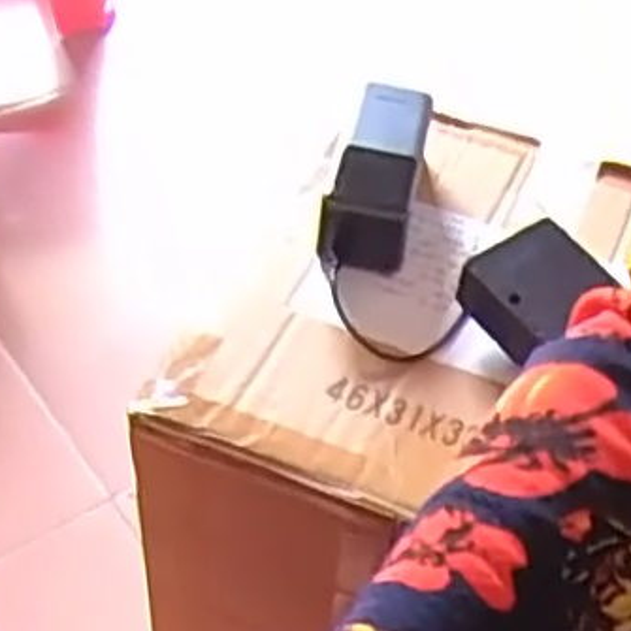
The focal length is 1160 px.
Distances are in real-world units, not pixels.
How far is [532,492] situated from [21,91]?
1589mm

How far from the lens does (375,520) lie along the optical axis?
0.605 m

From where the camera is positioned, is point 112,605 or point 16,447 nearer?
point 112,605

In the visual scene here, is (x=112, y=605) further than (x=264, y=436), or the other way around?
(x=112, y=605)

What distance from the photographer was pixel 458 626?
0.253 m

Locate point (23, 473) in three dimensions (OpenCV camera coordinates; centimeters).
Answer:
(-34.2, 18.7, 140.7)

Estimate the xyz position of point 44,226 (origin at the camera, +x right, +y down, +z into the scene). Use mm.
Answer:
(-380, -125, 1683)

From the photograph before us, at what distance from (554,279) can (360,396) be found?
0.130 metres

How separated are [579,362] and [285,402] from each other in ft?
1.121

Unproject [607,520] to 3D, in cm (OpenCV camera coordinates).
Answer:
(7.3, 5.1, 28.3)

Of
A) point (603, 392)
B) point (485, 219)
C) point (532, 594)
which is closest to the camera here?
point (532, 594)

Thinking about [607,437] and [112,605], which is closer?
[607,437]

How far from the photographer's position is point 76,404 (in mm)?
2068

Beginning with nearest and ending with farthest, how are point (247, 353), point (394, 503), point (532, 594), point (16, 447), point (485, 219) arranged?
point (532, 594)
point (394, 503)
point (247, 353)
point (485, 219)
point (16, 447)

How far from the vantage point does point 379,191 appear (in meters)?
0.686

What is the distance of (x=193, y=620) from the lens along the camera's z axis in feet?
2.584

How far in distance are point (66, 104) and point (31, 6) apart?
0.160m

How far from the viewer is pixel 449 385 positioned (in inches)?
25.72

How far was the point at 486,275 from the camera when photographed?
64.6 cm

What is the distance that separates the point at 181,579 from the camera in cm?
77.3

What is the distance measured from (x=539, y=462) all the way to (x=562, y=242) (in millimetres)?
403

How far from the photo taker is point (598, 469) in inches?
11.32

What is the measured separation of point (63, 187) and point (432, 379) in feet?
3.597
